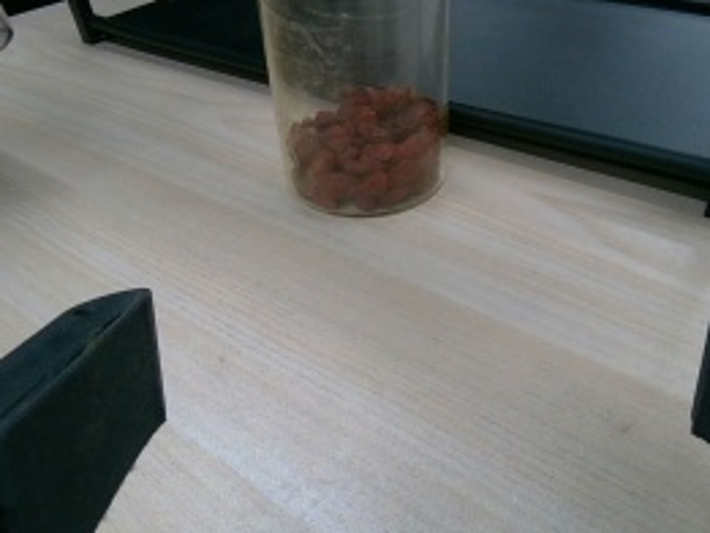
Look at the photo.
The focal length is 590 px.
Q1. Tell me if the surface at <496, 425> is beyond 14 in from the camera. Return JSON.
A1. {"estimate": false}

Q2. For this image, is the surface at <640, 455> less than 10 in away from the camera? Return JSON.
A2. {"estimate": true}

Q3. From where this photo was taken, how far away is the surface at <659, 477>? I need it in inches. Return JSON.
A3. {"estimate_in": 5.3}

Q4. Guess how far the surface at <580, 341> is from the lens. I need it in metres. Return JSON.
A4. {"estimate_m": 0.168}

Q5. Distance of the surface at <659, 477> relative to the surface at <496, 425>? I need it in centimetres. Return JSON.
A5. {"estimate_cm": 3.9}

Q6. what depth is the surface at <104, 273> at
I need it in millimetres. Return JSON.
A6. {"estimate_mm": 207}

